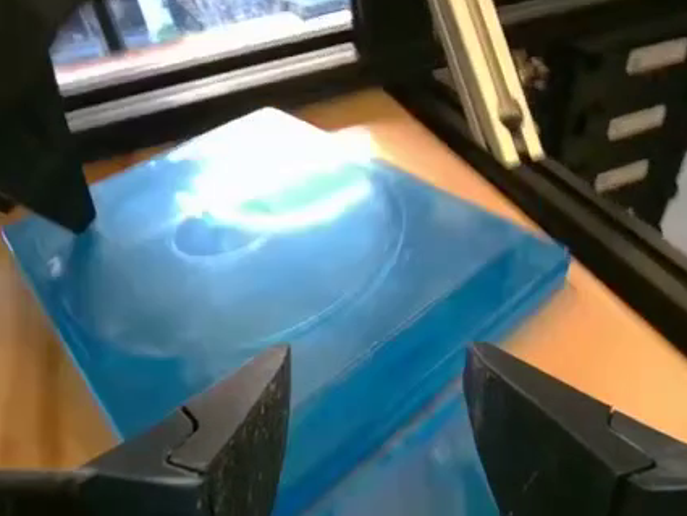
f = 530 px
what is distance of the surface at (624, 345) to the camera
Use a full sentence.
Relative to the camera, the surface at (624, 345) sits at a depth of 158mm.

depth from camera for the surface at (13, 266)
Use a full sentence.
The surface at (13, 266) is at a depth of 226mm.

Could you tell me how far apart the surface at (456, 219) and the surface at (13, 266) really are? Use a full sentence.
A string stretched from the surface at (456, 219) to the surface at (13, 266) would measure 190mm.

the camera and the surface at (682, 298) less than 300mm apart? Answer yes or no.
yes

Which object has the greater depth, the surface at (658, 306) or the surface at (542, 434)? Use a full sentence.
Of the surface at (658, 306) and the surface at (542, 434), the one farther from the camera is the surface at (658, 306).

